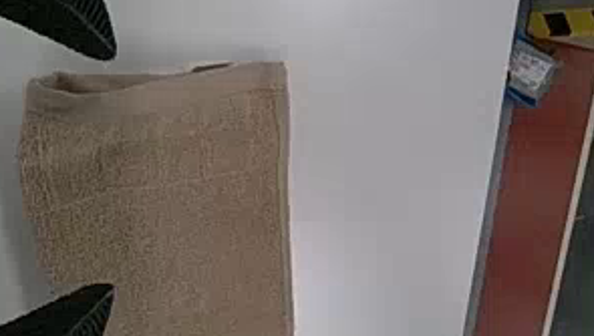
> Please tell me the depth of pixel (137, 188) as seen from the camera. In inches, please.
9.8
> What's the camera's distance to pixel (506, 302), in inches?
95.1
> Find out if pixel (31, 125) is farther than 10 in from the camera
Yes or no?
No
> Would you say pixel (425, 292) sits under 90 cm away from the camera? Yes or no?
Yes
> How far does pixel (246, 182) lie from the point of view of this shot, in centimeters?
29.2
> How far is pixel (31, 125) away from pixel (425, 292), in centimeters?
39.5
